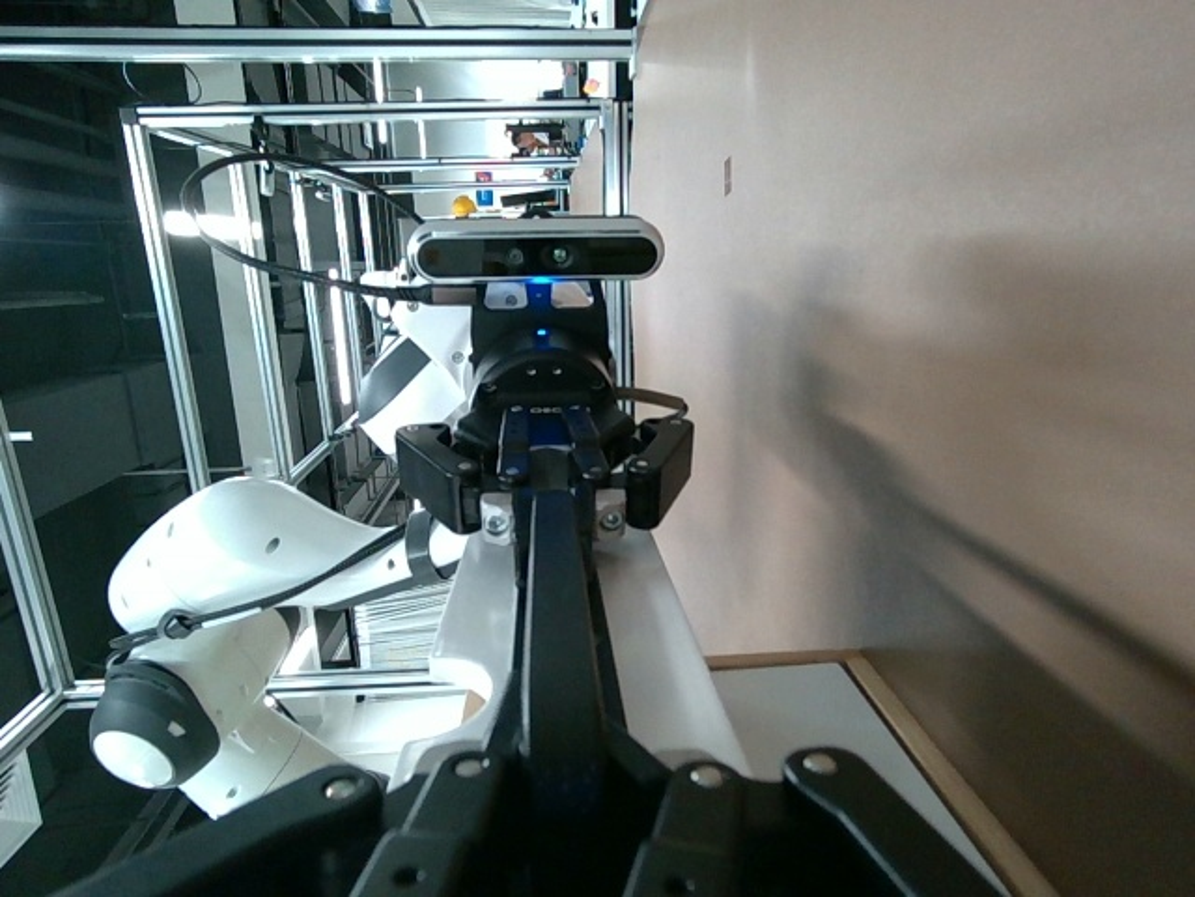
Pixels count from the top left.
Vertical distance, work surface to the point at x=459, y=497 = 19.1 cm
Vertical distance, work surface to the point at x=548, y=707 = 16.3 cm
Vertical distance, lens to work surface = 16.1 cm
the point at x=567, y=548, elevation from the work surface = 15.8 cm
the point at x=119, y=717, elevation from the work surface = 48.8 cm
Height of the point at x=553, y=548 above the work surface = 16.1 cm
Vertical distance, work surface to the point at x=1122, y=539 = 0.0 cm
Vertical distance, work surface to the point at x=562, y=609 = 16.0 cm
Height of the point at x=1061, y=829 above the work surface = 0.0 cm
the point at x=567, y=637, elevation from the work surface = 15.9 cm
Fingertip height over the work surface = 16.3 cm
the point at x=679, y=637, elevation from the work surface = 12.9 cm
